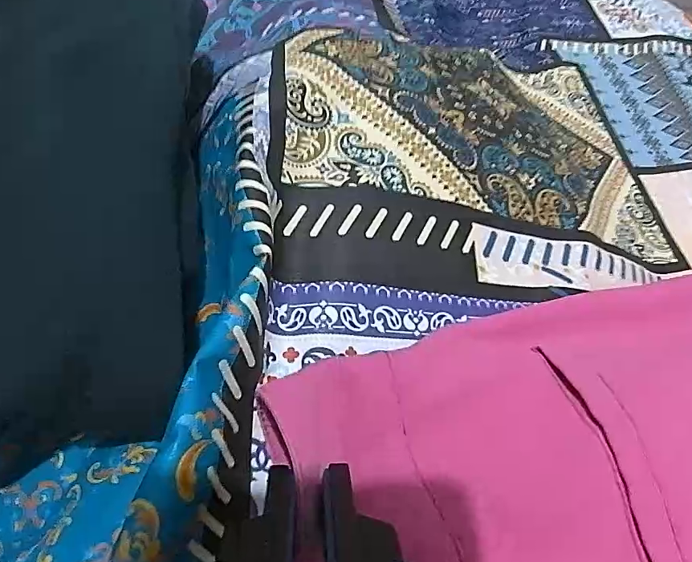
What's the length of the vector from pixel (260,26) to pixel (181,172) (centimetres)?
19.0 centimetres
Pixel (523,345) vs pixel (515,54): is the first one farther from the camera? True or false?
false
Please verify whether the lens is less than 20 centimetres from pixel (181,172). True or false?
true
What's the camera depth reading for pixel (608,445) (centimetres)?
12.7 centimetres
